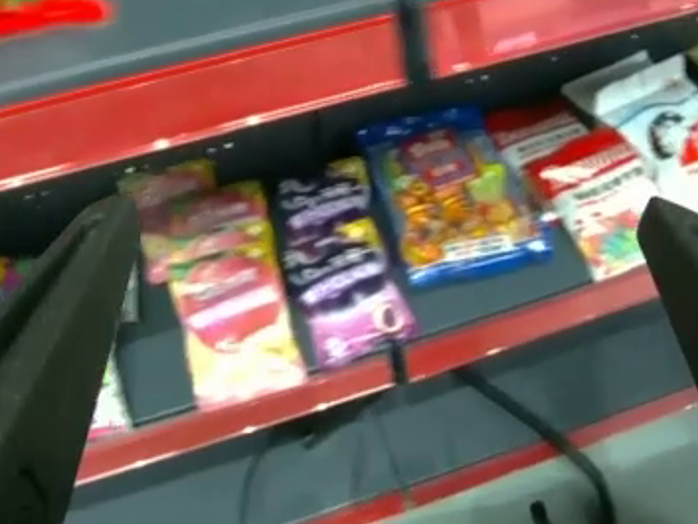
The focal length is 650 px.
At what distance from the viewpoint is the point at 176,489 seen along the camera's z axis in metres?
0.986

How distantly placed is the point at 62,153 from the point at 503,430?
86.2cm

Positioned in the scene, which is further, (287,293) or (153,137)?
(287,293)

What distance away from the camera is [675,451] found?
1.102 metres

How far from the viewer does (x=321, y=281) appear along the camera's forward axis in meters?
0.703

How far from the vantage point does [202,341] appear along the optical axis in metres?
0.667

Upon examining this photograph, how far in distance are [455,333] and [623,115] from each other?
35.0cm

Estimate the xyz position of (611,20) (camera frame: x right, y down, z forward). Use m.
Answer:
(0.152, -0.139, 0.368)

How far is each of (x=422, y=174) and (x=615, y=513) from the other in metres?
0.687

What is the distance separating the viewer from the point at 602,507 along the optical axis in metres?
1.052

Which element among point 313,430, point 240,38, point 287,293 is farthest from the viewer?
point 313,430

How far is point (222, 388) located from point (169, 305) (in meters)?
0.123

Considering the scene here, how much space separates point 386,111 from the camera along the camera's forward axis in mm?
804

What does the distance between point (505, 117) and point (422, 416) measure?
488 mm

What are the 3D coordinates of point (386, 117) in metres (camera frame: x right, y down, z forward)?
(0.048, -0.182, 0.808)

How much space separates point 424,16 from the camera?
0.341 metres

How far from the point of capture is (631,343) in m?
1.095

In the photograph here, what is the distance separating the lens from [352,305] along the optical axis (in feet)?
2.237

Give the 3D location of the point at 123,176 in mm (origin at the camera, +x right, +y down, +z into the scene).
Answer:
(-269, -102, 766)

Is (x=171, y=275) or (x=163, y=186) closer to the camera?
(x=171, y=275)

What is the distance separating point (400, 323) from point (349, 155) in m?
0.261

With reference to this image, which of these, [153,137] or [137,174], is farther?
[137,174]

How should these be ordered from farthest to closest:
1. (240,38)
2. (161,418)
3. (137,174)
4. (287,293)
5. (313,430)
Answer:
1. (313,430)
2. (137,174)
3. (287,293)
4. (161,418)
5. (240,38)
